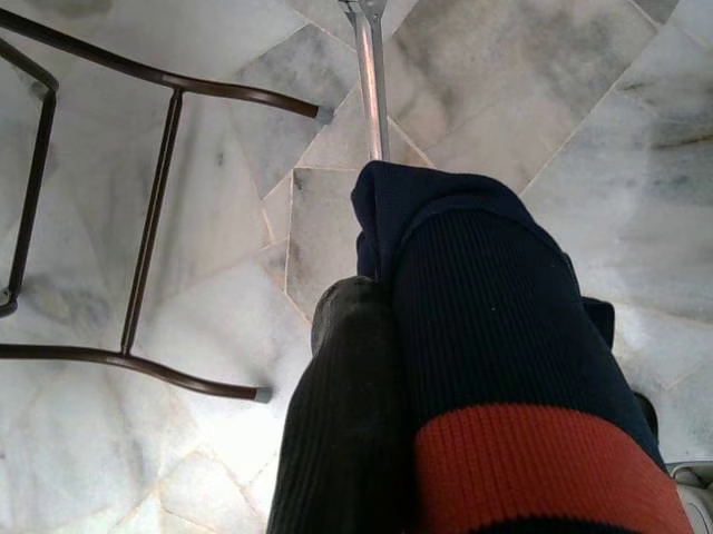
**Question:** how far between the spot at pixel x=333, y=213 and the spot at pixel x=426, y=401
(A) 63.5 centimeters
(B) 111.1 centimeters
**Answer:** A

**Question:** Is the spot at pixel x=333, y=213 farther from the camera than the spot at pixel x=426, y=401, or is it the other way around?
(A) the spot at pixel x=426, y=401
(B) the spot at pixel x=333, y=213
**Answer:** B

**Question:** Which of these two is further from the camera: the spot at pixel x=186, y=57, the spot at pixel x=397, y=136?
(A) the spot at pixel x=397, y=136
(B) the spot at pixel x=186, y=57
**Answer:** B

